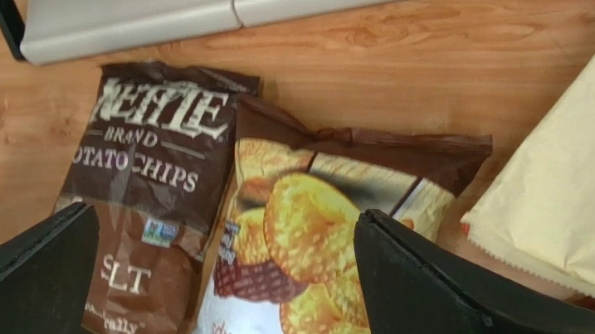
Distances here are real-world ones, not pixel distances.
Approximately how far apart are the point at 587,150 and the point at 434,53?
13.8 centimetres

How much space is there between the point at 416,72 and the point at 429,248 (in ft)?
1.019

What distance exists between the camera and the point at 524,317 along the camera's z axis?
7.5cm

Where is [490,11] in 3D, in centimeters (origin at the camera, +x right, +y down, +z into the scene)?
(13.6, -11.1, 39.9)

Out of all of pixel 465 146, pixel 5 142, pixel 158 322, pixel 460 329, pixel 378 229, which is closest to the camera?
pixel 460 329

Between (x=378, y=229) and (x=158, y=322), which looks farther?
(x=158, y=322)

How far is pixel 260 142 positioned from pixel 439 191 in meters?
0.117

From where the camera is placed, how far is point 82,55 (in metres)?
0.491

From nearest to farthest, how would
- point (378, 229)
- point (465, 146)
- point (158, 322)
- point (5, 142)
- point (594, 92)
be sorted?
point (378, 229)
point (594, 92)
point (465, 146)
point (158, 322)
point (5, 142)

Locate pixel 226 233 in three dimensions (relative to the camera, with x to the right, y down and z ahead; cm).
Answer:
(-4.8, 4.4, 35.3)

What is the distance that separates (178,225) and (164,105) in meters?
0.095

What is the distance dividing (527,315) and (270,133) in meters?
0.300

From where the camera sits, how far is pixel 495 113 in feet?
1.262

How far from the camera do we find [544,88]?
379 mm

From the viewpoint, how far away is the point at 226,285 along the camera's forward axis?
1.093ft

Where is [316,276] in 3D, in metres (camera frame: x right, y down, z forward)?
(0.010, 0.062, 0.310)

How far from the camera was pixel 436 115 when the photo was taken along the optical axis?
1.297 ft

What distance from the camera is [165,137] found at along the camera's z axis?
0.400 m

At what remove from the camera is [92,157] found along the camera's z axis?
0.418 meters

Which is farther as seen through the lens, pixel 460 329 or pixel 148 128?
pixel 148 128

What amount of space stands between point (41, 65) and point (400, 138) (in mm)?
374

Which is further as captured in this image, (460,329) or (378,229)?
(378,229)

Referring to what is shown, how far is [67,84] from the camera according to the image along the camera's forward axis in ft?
1.643
